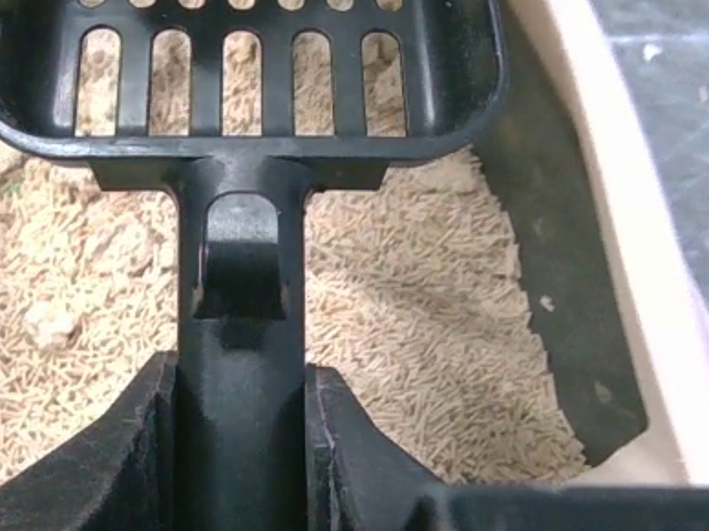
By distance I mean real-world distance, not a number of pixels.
Length of the straight line joining pixel column 17, row 219 and pixel column 662, row 234?
Answer:
Measured point to point, pixel column 17, row 219 and pixel column 662, row 234 are 8.4 in apart.
Length of the straight line joining pixel column 313, row 520 and pixel column 596, row 88?
Answer:
Measured point to point, pixel column 313, row 520 and pixel column 596, row 88 are 6.1 in apart.
Length of the straight line joining pixel column 530, row 135 and pixel column 123, row 362?
Answer:
Measured point to point, pixel column 530, row 135 and pixel column 123, row 362 are 6.3 in apart.
What distance is pixel column 17, row 219 from the camera at?
Answer:
Along the camera's viewing axis, pixel column 17, row 219 is 10.9 in out.
Is pixel column 123, row 362 farther from the camera than pixel column 596, row 88, or is it the other way around?
Answer:
Depth comparison of pixel column 123, row 362 and pixel column 596, row 88: the farther is pixel column 123, row 362.
Need depth of pixel column 530, row 135 from the camera.
Answer:
Looking through the camera, pixel column 530, row 135 is about 11.0 in away.
which of pixel column 662, row 234 and pixel column 313, row 520 does the camera see from farther away
Answer:
Between pixel column 662, row 234 and pixel column 313, row 520, the object deeper in the scene is pixel column 662, row 234.
How far does pixel column 338, row 311 lie from the point of view of this shot?
Answer:
In this image, the depth of pixel column 338, row 311 is roughly 11.1 in.
